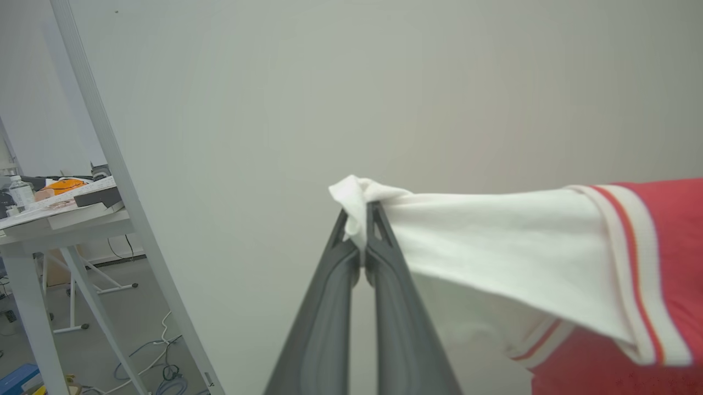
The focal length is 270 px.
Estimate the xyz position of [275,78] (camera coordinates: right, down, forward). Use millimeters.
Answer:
(-98, -143, 349)

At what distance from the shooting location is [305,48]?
1.118ft

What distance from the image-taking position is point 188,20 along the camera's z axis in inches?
12.63

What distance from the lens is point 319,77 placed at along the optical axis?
0.352 m

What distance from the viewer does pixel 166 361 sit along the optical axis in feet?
3.451

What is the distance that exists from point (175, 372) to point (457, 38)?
137.4 cm

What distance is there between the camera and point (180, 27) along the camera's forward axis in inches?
12.66

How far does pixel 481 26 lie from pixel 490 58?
4.3 cm

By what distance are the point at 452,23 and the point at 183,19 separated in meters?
0.340

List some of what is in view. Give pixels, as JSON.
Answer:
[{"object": "garment", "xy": [494, 247]}]

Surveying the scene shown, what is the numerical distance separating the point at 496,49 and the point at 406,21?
0.129 meters

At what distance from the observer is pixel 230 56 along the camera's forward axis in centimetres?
33.6

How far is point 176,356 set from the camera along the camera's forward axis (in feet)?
3.495

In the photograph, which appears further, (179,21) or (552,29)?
(552,29)

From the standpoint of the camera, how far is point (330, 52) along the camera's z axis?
0.344 m

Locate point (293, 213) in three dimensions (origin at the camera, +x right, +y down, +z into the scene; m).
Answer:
(-0.090, 0.040, 0.419)
